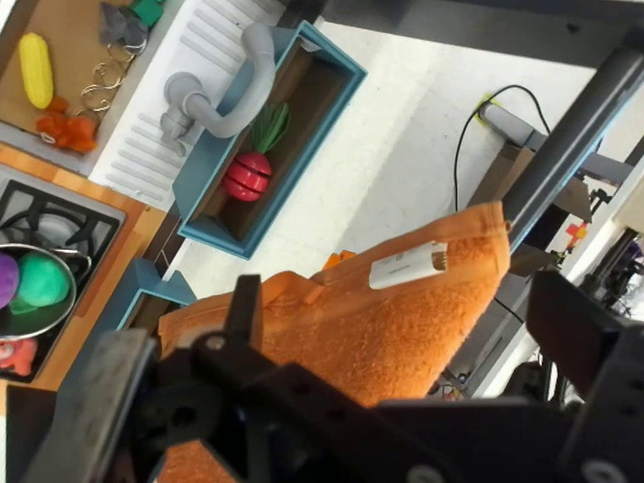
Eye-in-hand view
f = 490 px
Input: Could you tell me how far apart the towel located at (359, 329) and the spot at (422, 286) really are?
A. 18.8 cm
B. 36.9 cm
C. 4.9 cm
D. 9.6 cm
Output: C
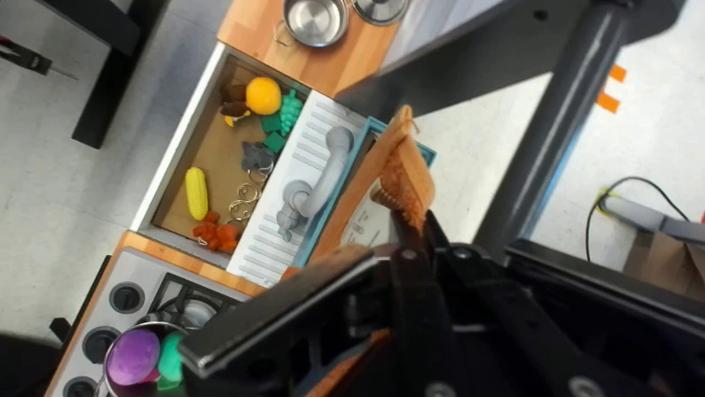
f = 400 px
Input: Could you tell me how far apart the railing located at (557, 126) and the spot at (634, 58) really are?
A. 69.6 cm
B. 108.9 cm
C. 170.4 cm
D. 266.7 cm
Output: C
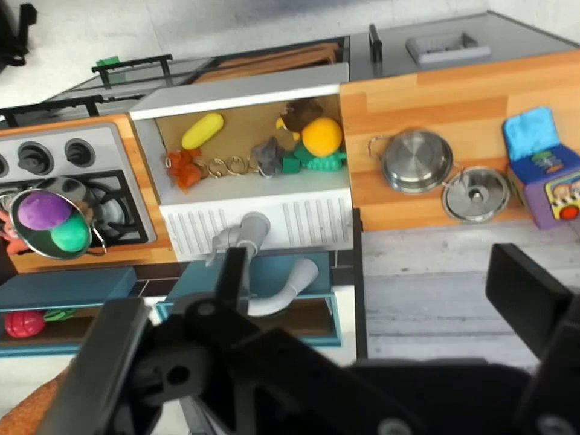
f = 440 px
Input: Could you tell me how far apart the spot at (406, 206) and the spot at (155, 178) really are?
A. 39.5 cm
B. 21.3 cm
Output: A
